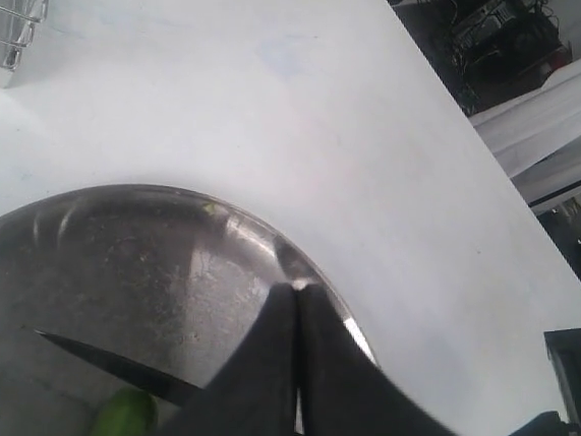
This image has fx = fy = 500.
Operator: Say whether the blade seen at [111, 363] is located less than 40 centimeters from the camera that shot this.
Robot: Yes
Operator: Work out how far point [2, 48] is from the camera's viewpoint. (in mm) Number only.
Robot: 250
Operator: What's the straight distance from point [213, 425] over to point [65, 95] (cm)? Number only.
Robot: 25.6
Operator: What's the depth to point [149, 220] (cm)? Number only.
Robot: 26.5
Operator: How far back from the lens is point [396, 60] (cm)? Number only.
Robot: 62.1
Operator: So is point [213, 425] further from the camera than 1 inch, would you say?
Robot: Yes
